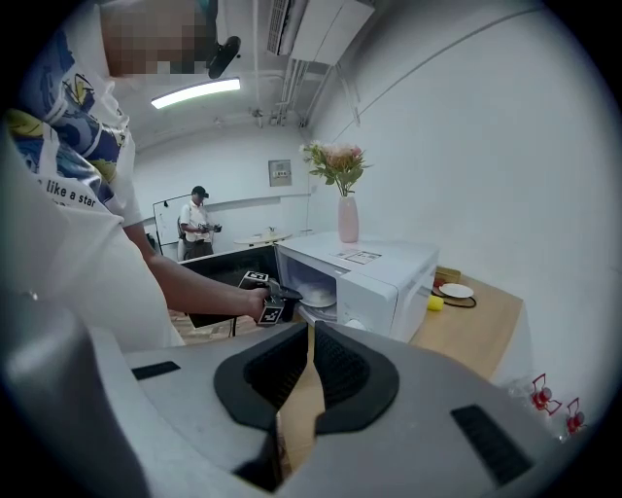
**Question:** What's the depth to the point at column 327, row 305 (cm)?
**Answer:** About 43.2 cm.

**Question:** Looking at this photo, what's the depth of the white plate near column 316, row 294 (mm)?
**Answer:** Depth: 486 mm.

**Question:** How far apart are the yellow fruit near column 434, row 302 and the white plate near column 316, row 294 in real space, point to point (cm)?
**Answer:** My estimate is 40.9 cm.

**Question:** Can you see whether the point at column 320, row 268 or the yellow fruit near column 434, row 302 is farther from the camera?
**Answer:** The yellow fruit near column 434, row 302 lies farther out.

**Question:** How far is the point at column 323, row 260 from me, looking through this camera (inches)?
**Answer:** Somewhere near 11.2 in.

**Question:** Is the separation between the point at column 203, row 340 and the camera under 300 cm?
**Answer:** yes

